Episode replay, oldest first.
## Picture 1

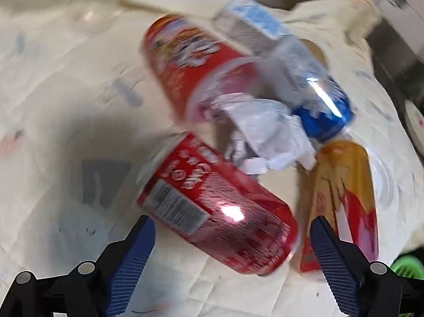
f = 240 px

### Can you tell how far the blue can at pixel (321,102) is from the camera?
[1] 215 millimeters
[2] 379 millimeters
1

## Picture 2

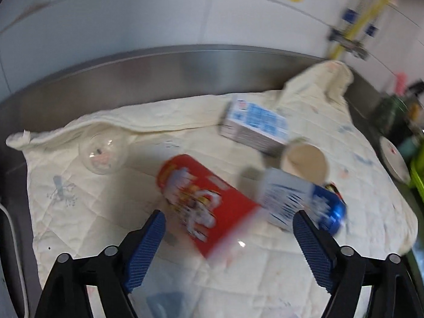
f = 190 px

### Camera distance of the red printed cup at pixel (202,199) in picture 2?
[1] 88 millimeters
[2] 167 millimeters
2

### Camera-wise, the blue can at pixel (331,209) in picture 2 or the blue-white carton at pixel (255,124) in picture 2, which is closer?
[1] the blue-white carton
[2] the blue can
2

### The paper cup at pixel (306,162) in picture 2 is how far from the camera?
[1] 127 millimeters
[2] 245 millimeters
2

